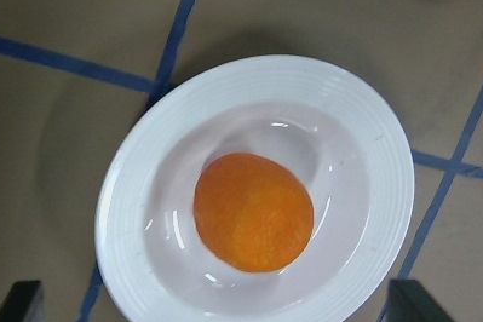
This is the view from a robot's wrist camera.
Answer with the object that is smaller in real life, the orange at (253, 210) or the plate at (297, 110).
The orange
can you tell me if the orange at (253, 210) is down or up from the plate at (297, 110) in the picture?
Down
